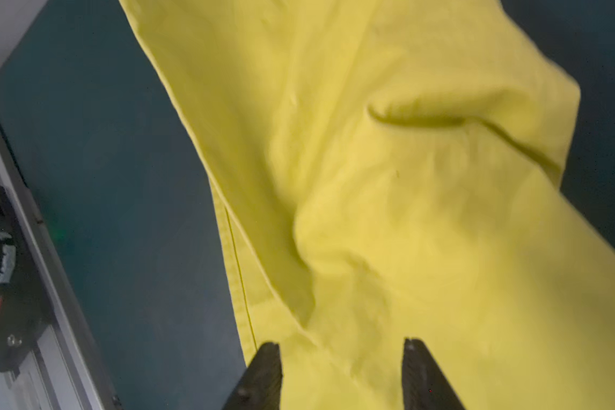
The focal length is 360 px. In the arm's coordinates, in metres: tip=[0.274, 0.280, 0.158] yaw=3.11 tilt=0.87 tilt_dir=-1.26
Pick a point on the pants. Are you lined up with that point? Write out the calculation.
Pants: pixel (366, 122)
Spot straight below the gripper: (425, 331)
Error right in the picture ≈ -0.010 m
Error up in the picture ≈ 0.096 m
Picture right, in the arm's axes = (cos(yaw), sin(yaw)) = (cos(3.11), sin(3.11)) = (-1.000, 0.032)
Picture up, in the arm's axes = (-sin(yaw), cos(yaw)) = (-0.032, -1.000)
Move = error right * picture right + error up * picture up = -0.010 * (-1.000, 0.032) + 0.096 * (-0.032, -1.000) = (0.007, -0.096) m
Goal = tip + move = (0.274, 0.280) + (0.007, -0.096) = (0.281, 0.184) m
Distance to move = sqrt(0.007^2 + (-0.096)^2) = 0.096 m
Lined up (within 0.02 m)? 0.096 >= 0.02, so no
